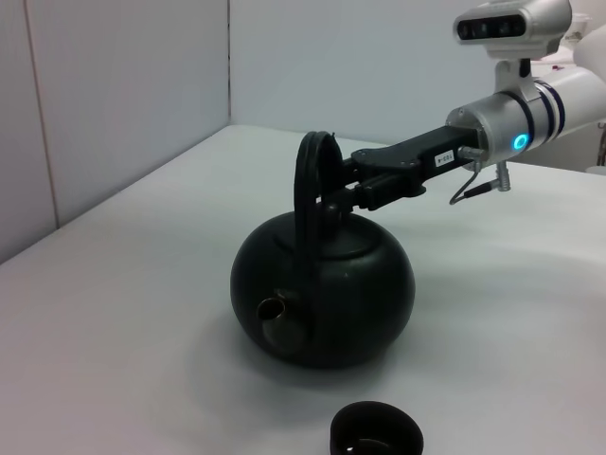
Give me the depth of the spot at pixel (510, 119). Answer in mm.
About 439 mm.
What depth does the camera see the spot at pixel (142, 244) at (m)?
Around 0.567 m.
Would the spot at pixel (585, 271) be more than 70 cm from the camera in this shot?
nope
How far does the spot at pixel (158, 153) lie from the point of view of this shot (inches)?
About 29.3 in.
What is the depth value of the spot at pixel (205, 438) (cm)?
35.3 cm from the camera.
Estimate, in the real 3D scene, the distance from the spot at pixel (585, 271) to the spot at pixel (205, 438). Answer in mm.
About 394 mm, straight-line.
